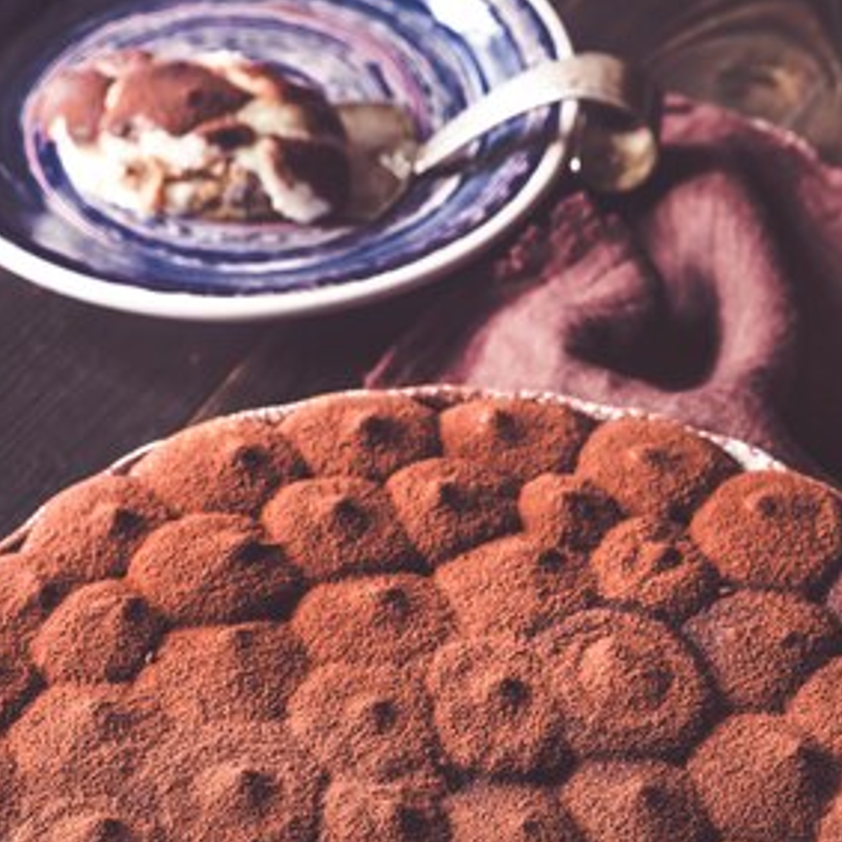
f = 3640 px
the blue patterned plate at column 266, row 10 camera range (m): 1.132
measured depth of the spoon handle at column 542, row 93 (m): 1.058
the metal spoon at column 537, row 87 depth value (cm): 106.0
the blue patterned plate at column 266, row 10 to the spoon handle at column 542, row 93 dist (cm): 11.9
